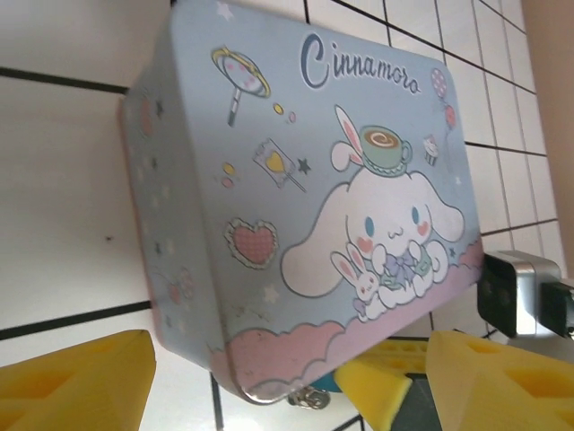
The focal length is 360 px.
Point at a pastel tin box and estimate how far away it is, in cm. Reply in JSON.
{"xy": [303, 199], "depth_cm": 12.4}
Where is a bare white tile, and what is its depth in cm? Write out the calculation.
Location: (513, 162)
Edges: (511, 153), (523, 223)
Apparent size = √((523 − 511)² + (223 − 153)²) = 71 px
Real size ≈ 9.4 cm
Depth = focal length × real size / apparent size = 360 × 9.4 / 71 = 47.7 cm
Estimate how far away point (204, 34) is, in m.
0.109
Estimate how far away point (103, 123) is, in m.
0.158
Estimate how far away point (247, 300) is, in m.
0.106
